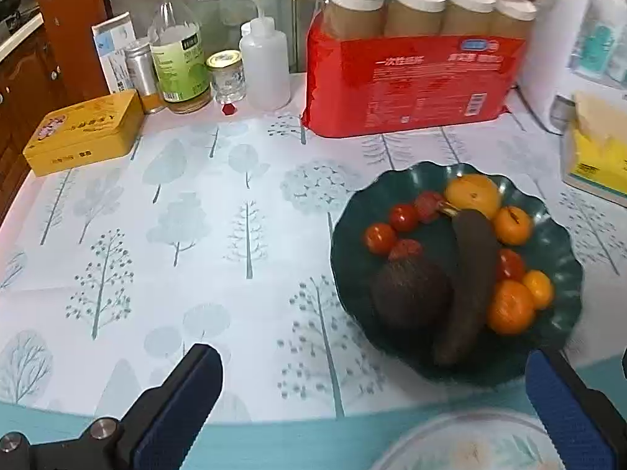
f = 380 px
Query: Which direction, right or left, would a robot push the dark avocado to get it to the yellow tin seen at (83, 133)?
Result: Left.
Query: Is the yellow tissue pack farther from the camera than the dark avocado? Answer farther if so, closer if not.
Result: Farther.
Query: In the wrist camera image, does the dark avocado need to be moved right or left to be at the dark green scalloped plate seen at (562, 257)?
Result: Right.
Query: Given the location of the white storage caddy seen at (621, 40), what camera-frame translation (left/right, up/down, forward/back) would bring the dark avocado seen at (409, 296) to it?
Result: Right: 0.357m, up: 0.349m and forward: 0.160m.
Query: In the picture, would the white storage caddy be moved right or left to get to the blackened banana?
Result: Left.
Query: Ignoring left and right, is the yellow tissue pack up or down from the white storage caddy in the picture?
Result: Down.
